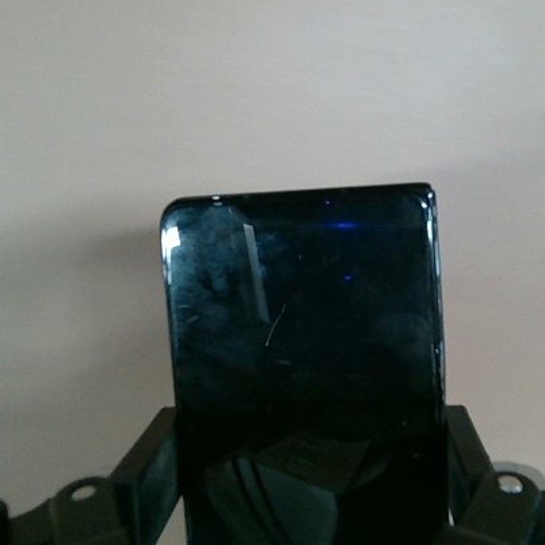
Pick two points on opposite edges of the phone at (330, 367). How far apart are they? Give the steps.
True size ≈ 7.1 cm
Endpoints: (173, 377), (442, 361)
Size in pixels = √((442 - 173)² + (377 - 361)²) = 269 px
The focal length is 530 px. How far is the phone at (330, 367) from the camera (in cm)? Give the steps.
Depth = focal length × true size / size in pixels = 530 × 7.1 / 269 = 14.0 cm
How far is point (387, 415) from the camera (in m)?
0.137
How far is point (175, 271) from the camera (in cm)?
13.7
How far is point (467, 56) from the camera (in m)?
0.250
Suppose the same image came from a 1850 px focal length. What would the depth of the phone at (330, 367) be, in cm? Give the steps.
Depth = focal length × true size / size in pixels = 1850 × 7.1 / 269 = 48.8 cm
